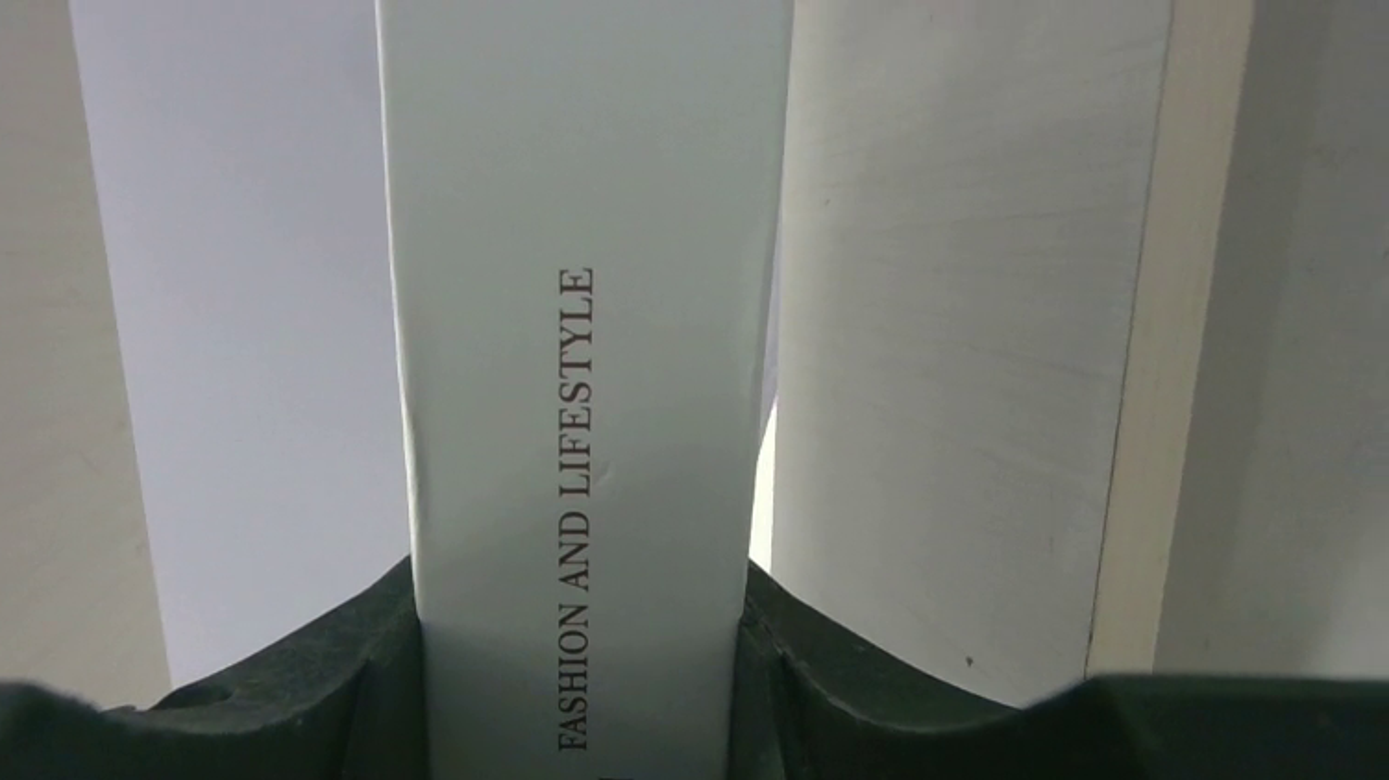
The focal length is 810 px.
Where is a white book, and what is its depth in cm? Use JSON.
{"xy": [585, 111], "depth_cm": 8.3}
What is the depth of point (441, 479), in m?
0.092
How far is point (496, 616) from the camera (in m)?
0.096
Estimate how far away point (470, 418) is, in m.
0.090
